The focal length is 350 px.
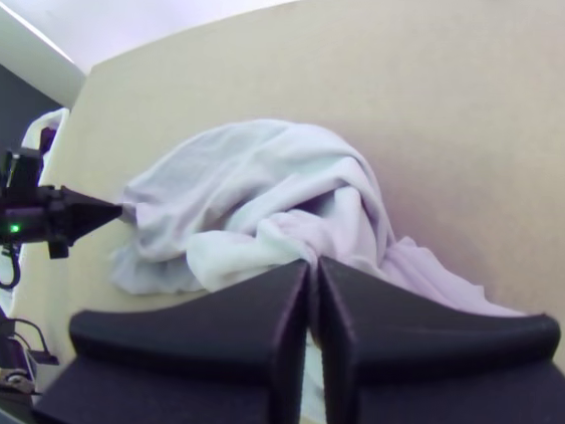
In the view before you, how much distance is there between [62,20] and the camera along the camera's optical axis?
754mm

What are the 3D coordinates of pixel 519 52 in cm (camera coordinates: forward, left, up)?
(27.4, -25.0, 16.5)

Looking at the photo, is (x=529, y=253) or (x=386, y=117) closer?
(x=529, y=253)

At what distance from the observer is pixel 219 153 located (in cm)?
37.0

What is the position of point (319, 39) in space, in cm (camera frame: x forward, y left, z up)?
(40.5, -4.5, 22.2)

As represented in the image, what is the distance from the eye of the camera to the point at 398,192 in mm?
304

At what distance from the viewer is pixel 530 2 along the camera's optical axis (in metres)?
0.28

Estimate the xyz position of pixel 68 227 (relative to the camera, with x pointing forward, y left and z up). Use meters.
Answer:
(0.344, 0.248, -0.024)

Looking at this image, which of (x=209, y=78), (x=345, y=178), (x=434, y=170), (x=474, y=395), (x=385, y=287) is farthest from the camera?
(x=209, y=78)

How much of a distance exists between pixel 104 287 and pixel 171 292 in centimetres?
16.7

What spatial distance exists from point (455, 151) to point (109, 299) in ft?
1.58

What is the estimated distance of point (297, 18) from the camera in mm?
439

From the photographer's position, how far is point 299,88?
0.40m

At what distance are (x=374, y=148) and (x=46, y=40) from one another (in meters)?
1.20

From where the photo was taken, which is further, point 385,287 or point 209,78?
point 209,78

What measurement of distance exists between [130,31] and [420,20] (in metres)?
0.78

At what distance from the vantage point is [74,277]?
51.2cm

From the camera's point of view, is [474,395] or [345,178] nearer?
[474,395]

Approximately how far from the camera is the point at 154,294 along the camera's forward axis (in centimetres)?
39.7

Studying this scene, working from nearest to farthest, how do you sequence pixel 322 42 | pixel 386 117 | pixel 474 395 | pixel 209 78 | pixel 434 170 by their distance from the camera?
1. pixel 474 395
2. pixel 434 170
3. pixel 386 117
4. pixel 322 42
5. pixel 209 78

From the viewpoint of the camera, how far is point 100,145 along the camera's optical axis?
1.922 ft

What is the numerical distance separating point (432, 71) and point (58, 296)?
68.5cm

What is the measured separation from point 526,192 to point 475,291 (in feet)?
0.33
